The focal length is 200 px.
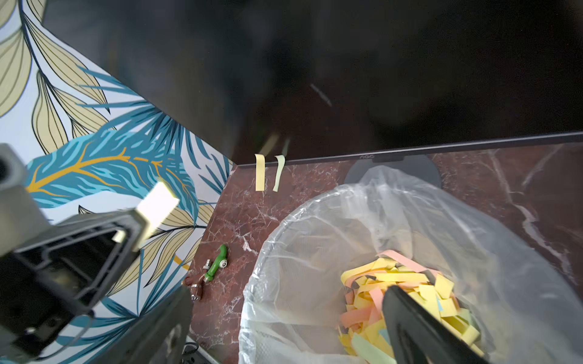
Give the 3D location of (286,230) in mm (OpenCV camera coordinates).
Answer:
(0, 56, 236)

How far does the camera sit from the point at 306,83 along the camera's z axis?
235 millimetres

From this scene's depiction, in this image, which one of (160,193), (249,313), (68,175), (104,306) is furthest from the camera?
(104,306)

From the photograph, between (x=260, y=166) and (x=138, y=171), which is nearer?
(x=260, y=166)

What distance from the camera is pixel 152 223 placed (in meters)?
0.166

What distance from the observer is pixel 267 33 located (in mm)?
194

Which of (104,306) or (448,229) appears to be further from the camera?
(104,306)

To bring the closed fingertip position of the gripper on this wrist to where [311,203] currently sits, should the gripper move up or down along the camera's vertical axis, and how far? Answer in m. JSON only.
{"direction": "up", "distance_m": 0.025}

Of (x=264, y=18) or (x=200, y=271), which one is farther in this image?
(x=200, y=271)

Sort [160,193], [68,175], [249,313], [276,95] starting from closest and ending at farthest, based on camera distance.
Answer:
[160,193] → [249,313] → [276,95] → [68,175]

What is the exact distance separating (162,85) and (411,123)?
346mm

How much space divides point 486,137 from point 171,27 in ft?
1.219

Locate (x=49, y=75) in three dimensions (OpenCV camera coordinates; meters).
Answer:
(-0.567, -0.228, 0.486)

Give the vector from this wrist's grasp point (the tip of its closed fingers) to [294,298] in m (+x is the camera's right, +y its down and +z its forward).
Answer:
(0.009, 0.090, 0.163)

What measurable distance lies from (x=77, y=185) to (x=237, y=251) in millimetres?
444

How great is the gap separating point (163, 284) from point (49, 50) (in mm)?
672

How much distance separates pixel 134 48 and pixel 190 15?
4.24 inches

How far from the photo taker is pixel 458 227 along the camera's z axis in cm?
15.2

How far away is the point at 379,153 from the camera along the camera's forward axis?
1.041ft

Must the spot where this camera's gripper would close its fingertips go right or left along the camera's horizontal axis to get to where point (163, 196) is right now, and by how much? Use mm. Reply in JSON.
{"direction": "left", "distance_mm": 96}

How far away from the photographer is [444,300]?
0.285 m

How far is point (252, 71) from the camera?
0.785 ft

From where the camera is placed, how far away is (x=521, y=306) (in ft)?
0.406

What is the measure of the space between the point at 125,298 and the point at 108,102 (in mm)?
538

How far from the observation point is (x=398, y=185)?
185mm

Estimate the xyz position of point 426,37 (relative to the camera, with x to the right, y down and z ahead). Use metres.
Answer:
(0.114, -0.107, 0.166)

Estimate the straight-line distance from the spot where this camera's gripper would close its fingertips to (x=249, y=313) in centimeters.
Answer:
14.2
